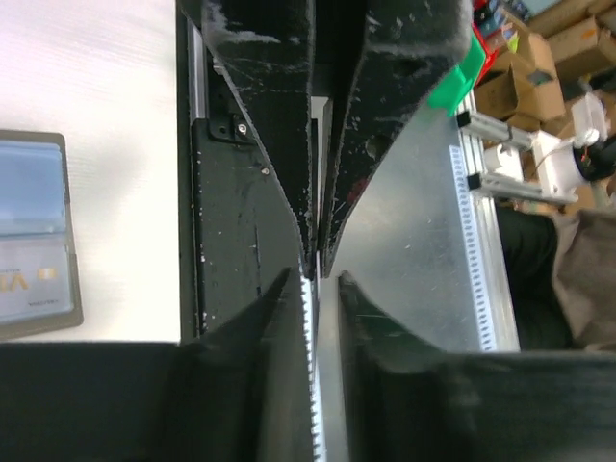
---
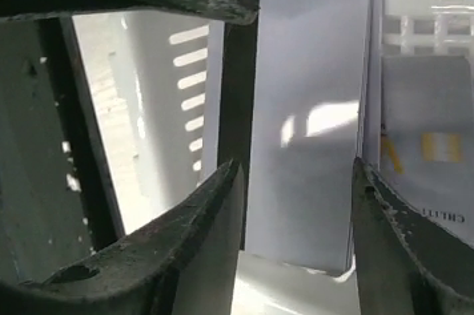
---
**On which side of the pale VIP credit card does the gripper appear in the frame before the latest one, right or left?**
right

